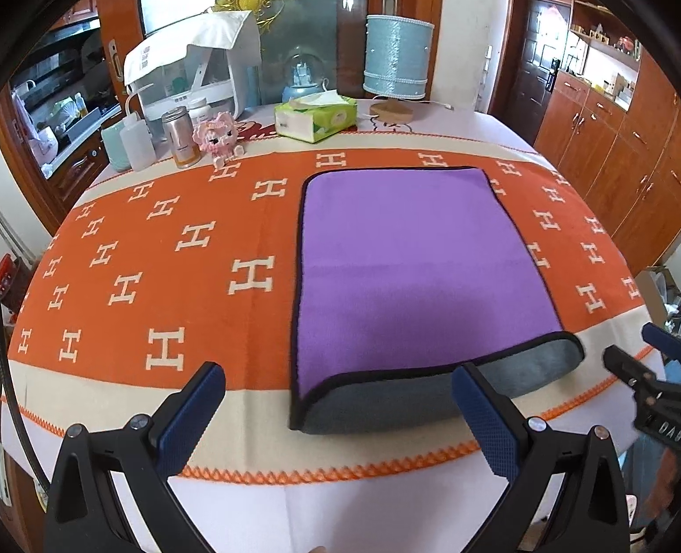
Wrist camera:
(1) Does the pink toy seen at <218, 138> fall at a range of less than 20 centimeters from the camera? (yes/no)
Solution: No.
(2) depth check: the purple towel seen at <416, 263> vs the blue lamp seen at <397, 60>, which is farther
Solution: The blue lamp.
(3) How far away from the viewer does the tissue box seen at <315, 115> sit?
Solution: Approx. 39.7 centimeters.
(4) between the point at <460, 148> and the orange patterned tablecloth seen at <161, 237> which is further from camera
Solution: The point at <460, 148>.
(5) Does the camera see the point at <458, 392> at a greater distance than the point at <136, 361>? (yes/no)
Solution: No.
